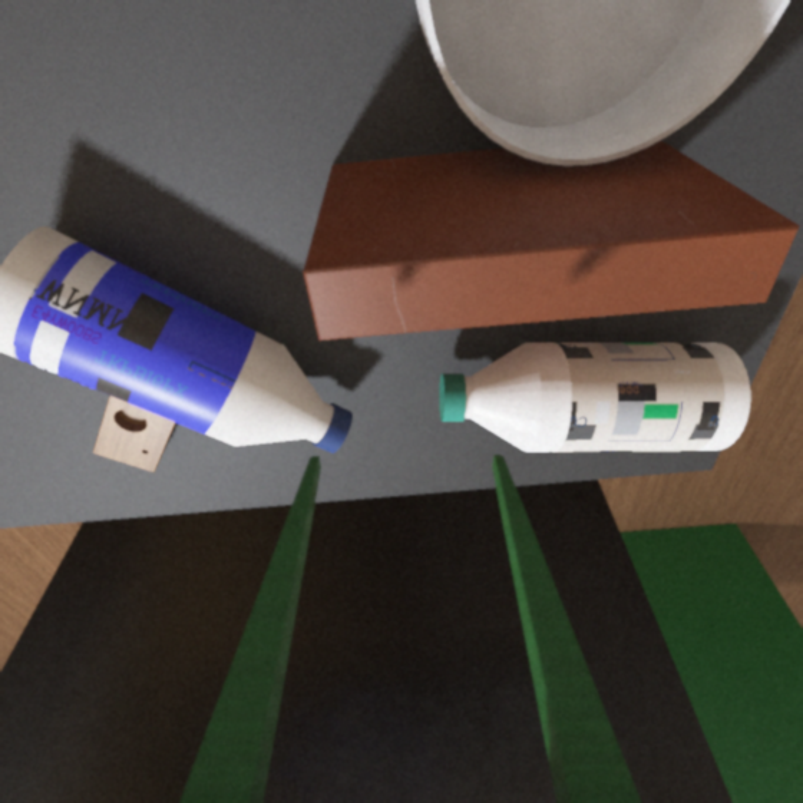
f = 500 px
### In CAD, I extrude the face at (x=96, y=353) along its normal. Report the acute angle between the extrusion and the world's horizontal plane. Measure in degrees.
Around 74 deg.

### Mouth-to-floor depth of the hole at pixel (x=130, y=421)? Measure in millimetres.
Around 8 millimeters.

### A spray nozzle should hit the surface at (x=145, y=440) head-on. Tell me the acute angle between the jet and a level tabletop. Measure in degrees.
Around 90 deg.

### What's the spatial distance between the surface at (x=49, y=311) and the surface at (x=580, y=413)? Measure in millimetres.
Around 274 millimeters.

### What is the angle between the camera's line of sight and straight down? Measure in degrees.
Around 41 deg.

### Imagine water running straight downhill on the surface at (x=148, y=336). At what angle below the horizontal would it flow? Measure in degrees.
Around 48 deg.

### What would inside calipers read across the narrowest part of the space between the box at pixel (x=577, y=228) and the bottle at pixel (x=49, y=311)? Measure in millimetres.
Around 76 millimeters.

